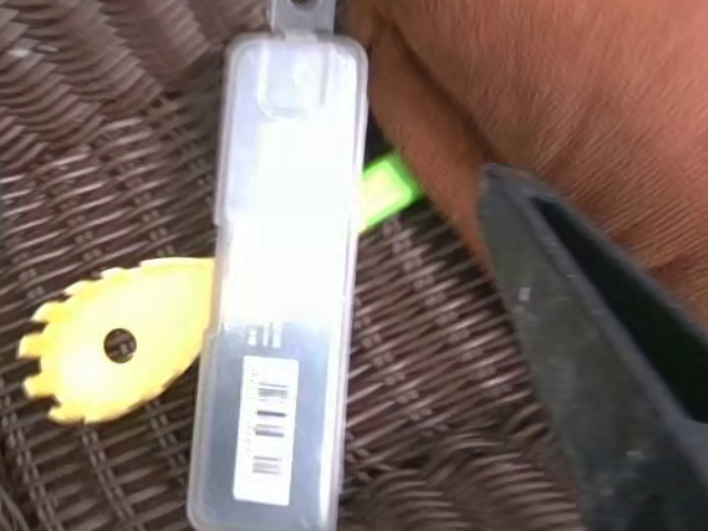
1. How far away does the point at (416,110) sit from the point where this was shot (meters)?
approximately 0.201 metres
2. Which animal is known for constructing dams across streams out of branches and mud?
The beaver is known for constructing dams out of branches and mud.
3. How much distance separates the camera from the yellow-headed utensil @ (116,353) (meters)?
approximately 0.222 metres
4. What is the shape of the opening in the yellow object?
The opening in the yellow object is round.
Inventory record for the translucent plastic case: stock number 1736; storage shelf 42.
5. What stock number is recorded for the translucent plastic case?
The recorded stock number is 1736.
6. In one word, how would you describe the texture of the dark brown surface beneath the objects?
Woven
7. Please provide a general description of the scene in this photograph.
A long, translucent plastic case with a barcode label lies across a yellow, toothed object on a dark brown woven surface. A small bright green piece protrudes from the other side of the case. A reddish-brown surface fills the upper right, and a dark gripper finger extends in from the right edge.
